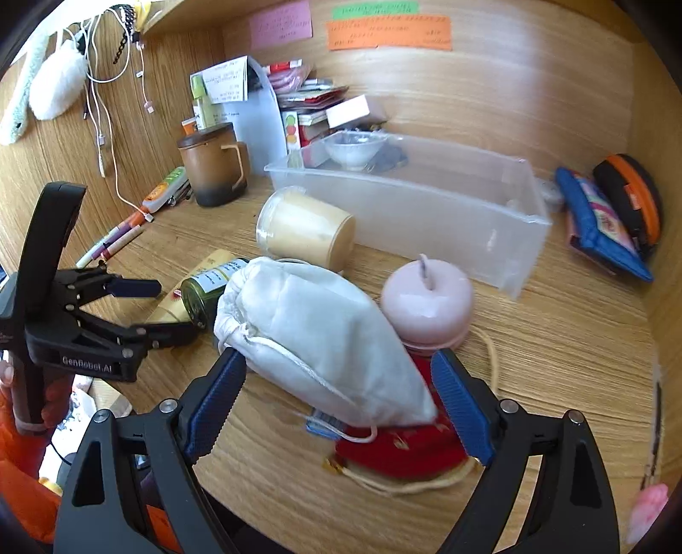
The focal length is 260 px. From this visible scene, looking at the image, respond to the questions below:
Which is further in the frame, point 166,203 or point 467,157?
point 166,203

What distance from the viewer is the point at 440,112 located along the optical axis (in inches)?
12.84

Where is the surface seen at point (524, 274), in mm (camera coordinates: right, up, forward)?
(148, 7, 171)

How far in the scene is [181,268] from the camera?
25.4cm

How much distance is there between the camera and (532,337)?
0.516ft

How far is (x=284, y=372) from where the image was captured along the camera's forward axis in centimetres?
9.8

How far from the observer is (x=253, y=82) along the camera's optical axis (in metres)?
0.29

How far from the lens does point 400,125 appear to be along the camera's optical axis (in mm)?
373

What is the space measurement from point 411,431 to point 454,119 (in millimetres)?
418

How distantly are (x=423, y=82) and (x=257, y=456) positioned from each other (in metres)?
0.48

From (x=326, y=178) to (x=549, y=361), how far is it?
0.759 ft

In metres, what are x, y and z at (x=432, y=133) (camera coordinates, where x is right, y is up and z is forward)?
(0.155, 0.243, 0.356)

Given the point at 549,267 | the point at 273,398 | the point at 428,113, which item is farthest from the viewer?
the point at 428,113

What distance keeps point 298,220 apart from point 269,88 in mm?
259

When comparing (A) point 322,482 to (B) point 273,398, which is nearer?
(A) point 322,482

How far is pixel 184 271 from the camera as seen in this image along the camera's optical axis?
0.25m

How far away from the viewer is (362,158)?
34.6cm

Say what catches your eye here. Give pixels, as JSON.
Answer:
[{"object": "clear plastic bin", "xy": [426, 212]}]
